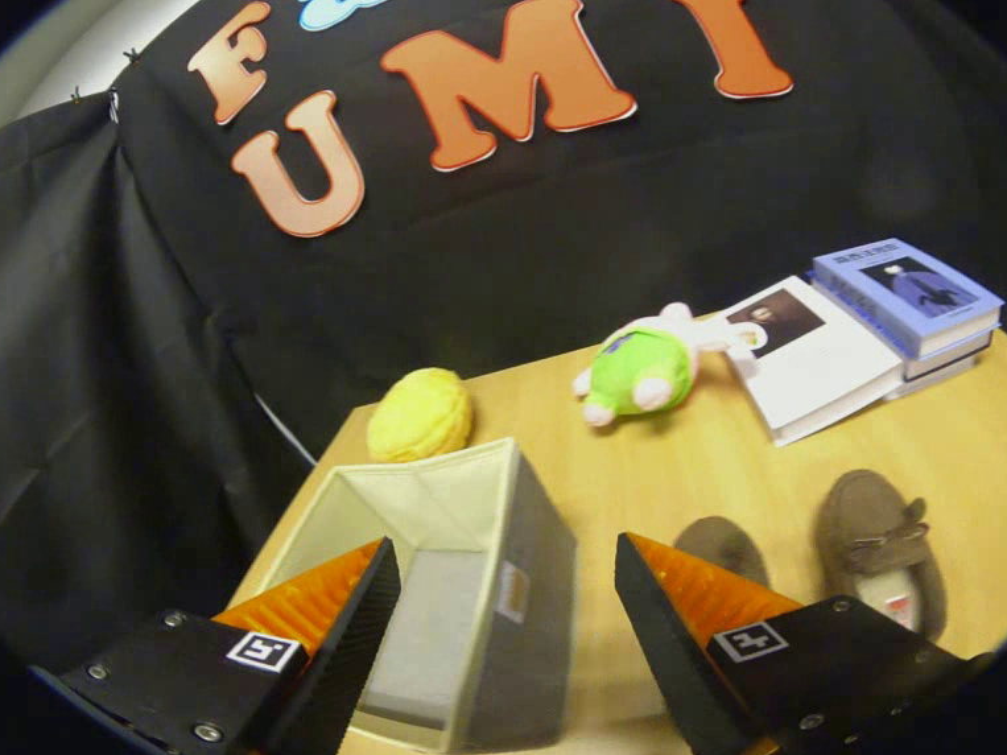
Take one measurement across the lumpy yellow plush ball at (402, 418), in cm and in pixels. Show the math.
Real size ≈ 14.5 cm
Opposite edges: (367, 427), (469, 402)
Size in pixels = √((469 - 367)² + (427 - 402)²) = 105 px
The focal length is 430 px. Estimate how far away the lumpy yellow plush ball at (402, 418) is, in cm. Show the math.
Depth = focal length · real size / size in pixels = 430 · 14.5 / 105 = 59.4 cm
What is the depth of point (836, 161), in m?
0.51
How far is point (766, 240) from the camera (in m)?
0.62
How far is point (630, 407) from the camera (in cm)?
45.7
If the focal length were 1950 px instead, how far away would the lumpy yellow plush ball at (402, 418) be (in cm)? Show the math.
Depth = focal length · real size / size in pixels = 1950 · 14.5 / 105 = 269.3 cm
